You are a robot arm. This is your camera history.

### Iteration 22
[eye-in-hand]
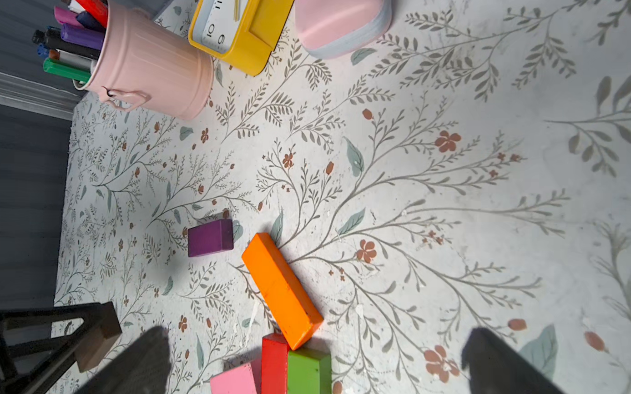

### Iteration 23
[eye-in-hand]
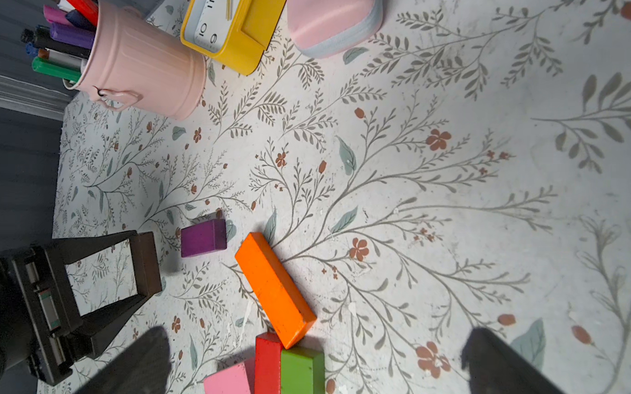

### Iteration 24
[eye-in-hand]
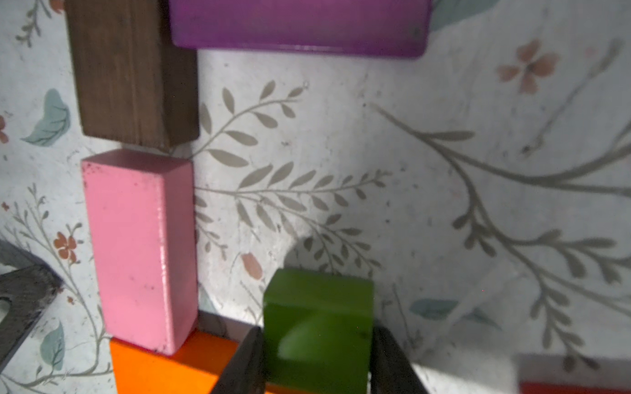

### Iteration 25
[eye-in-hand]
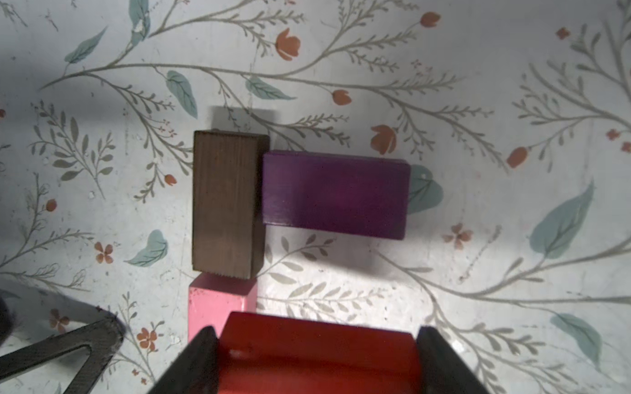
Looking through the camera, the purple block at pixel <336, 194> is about 0.123m away.
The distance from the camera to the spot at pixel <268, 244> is 0.149m.
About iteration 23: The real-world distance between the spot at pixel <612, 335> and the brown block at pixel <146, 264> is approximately 0.351m.
